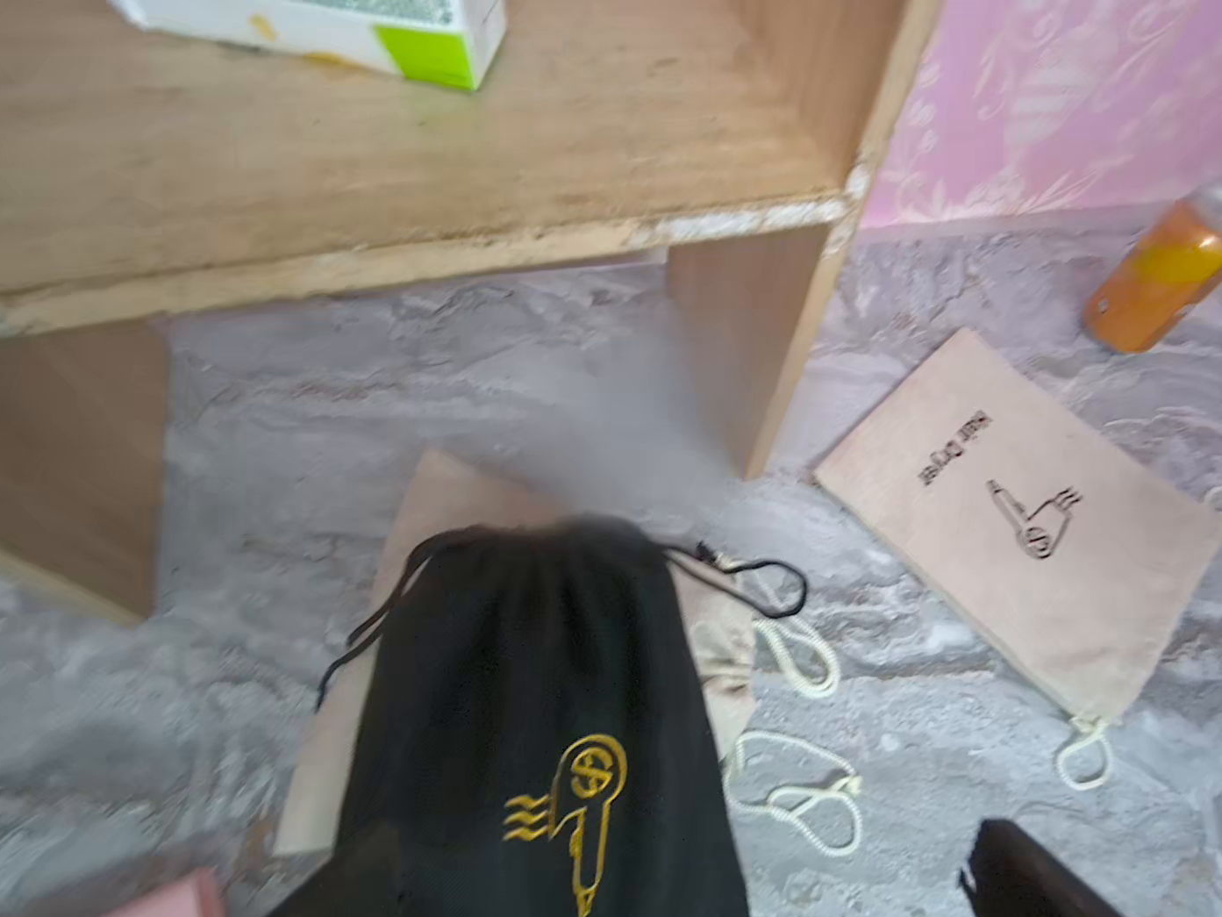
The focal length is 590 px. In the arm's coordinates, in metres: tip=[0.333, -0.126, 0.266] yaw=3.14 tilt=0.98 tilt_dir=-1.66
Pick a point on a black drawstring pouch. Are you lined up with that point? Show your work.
Black drawstring pouch: pixel (534, 765)
Spot straight below the gripper: (639, 859)
Error right in the image: about -0.041 m
Error up in the image: about 0.027 m
Image right, in the arm's axes = (cos(yaw), sin(yaw)) = (cos(3.14), sin(3.14)) = (-1.000, 0.002)
Image up, in the arm's axes = (-sin(yaw), cos(yaw)) = (-0.002, -1.000)
Move = error right * image right + error up * image up = -0.041 * (-1.000, 0.002) + 0.027 * (-0.002, -1.000) = (0.041, -0.027) m
Target = tip + move = (0.333, -0.126) + (0.041, -0.027) = (0.374, -0.153) m
Length of the move = sqrt(0.041^2 + (-0.027)^2) = 0.049 m
Lined up (within 0.02 m)? 0.049 >= 0.02, so no
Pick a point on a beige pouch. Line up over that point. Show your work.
Beige pouch: pixel (1067, 550)
Spot straight below the gripper: (639, 859)
Error right in the image: about 0.307 m
Error up in the image: about 0.181 m
Image right, in the arm's axes = (cos(yaw), sin(yaw)) = (cos(3.14), sin(3.14)) = (-1.000, 0.002)
Image up, in the arm's axes = (-sin(yaw), cos(yaw)) = (-0.002, -1.000)
Move = error right * image right + error up * image up = 0.307 * (-1.000, 0.002) + 0.181 * (-0.002, -1.000) = (-0.307, -0.180) m
Target = tip + move = (0.333, -0.126) + (-0.307, -0.180) = (0.026, -0.306) m
Length of the move = sqrt((-0.307)^2 + (-0.180)^2) = 0.356 m
Already lined up (within 0.02 m)? 0.356 >= 0.02, so no
